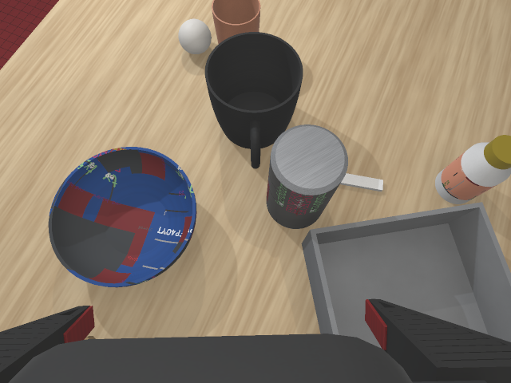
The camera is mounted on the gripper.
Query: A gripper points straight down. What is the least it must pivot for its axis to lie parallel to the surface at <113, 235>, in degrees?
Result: 90°
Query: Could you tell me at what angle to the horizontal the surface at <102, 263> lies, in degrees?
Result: 39°
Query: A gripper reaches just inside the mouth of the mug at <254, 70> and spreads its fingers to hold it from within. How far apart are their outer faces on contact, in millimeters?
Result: 95 millimeters
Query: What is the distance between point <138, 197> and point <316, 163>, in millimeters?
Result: 219 millimeters
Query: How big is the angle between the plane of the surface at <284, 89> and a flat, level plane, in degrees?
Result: 83°
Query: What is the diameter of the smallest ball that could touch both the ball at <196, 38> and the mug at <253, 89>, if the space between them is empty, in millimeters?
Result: 68 millimeters
